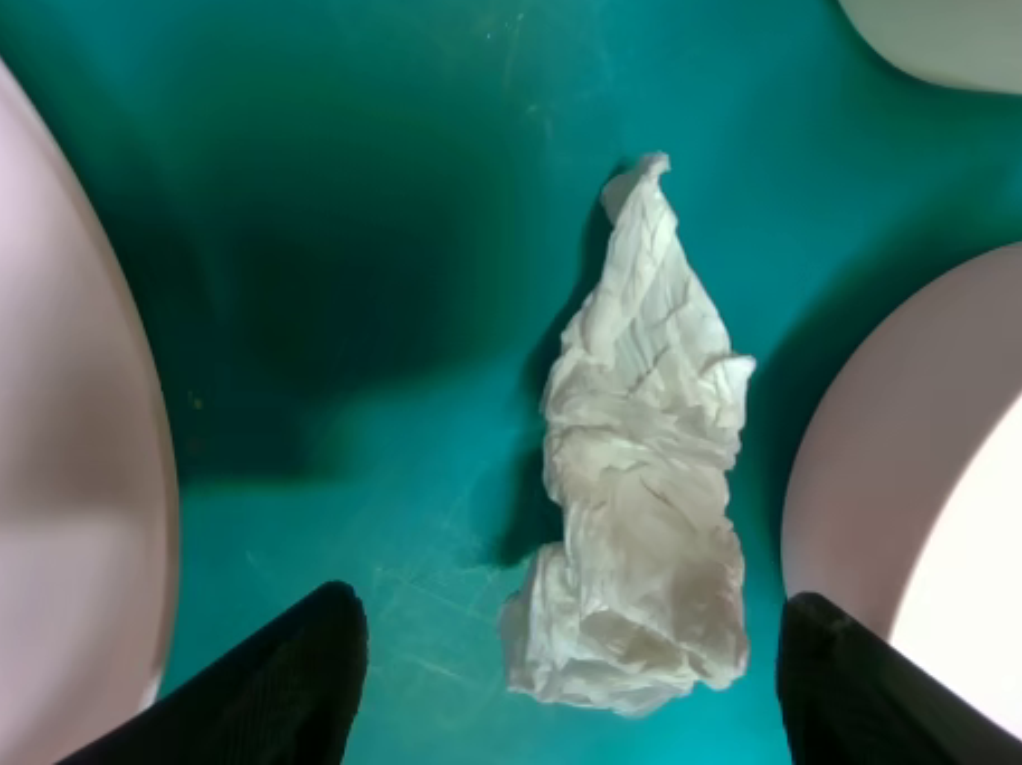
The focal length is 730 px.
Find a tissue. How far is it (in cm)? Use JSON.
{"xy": [625, 627], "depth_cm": 10.8}
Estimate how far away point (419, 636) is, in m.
0.127
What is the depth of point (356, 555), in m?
0.120
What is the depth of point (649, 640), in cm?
10.8
